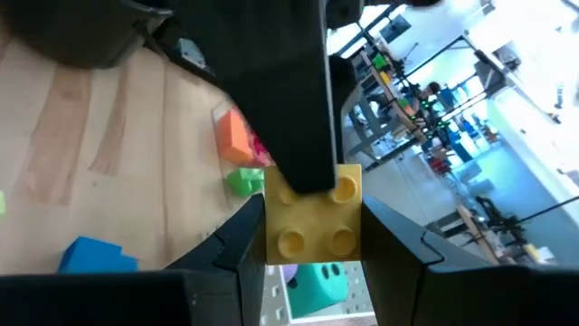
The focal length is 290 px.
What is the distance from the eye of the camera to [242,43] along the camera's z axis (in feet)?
0.250

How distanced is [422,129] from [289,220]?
166.76 inches

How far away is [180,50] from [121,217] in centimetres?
36.2

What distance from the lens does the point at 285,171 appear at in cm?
8.0

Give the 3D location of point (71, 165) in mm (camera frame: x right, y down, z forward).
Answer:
(-231, 4, 311)

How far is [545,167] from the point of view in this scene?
12.160 feet

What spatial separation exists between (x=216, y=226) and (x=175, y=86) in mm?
274

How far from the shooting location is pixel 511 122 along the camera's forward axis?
4.079 m

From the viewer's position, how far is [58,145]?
31.3 centimetres

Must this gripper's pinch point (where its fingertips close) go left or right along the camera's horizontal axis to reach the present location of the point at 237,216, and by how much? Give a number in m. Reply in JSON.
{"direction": "left", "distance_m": 0.025}

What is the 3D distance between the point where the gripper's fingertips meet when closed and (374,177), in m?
3.925

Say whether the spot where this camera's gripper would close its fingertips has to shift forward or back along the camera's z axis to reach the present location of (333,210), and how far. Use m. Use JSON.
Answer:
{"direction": "back", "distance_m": 0.019}

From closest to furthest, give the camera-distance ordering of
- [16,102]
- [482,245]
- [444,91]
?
1. [16,102]
2. [482,245]
3. [444,91]

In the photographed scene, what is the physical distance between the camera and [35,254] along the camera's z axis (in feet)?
0.816

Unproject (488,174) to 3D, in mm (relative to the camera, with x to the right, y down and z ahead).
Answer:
(2783, 184, 4073)

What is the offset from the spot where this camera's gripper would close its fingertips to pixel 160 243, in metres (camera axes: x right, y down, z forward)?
(-0.159, 0.076, 0.230)

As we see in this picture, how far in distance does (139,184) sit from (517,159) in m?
4.821

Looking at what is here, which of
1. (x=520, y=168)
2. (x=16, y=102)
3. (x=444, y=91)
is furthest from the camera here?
(x=444, y=91)

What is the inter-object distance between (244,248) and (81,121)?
372mm

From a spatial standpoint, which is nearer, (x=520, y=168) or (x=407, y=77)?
(x=520, y=168)

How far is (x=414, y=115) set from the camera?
406.8cm

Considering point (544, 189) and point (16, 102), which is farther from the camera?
point (544, 189)

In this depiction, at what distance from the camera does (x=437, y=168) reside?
177.73 inches

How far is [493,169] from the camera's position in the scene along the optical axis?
4063mm

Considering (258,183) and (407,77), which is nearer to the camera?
(258,183)

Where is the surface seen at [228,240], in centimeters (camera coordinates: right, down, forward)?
(-1.4, 1.9, 7.0)
